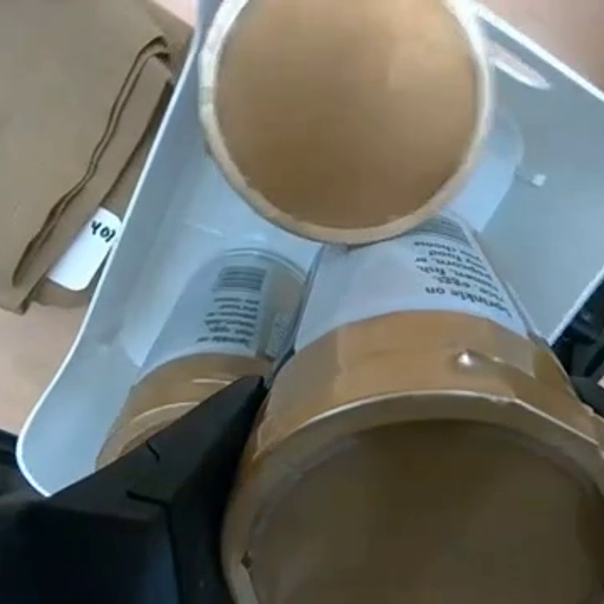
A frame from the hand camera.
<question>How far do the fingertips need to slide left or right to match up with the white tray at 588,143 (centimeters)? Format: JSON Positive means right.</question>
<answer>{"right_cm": 6.0}</answer>
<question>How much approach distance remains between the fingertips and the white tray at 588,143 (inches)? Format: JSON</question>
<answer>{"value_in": 3.2}</answer>
